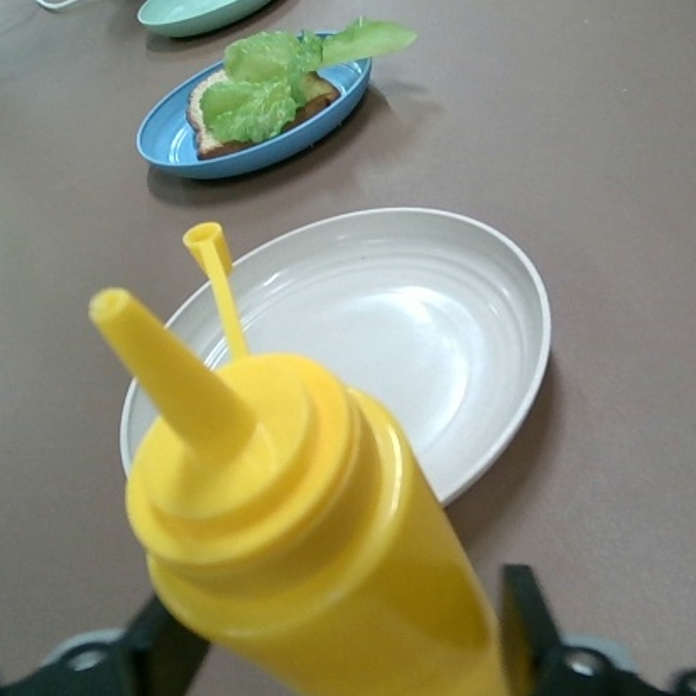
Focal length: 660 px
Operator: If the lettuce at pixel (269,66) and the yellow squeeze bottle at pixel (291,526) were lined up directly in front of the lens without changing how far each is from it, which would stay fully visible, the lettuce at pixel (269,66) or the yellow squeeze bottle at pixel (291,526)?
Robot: The yellow squeeze bottle.
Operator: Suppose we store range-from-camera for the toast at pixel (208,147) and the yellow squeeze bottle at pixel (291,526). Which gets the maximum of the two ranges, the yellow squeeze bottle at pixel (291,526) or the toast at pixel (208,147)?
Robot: The toast.
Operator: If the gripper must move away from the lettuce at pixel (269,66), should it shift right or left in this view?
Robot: Right.
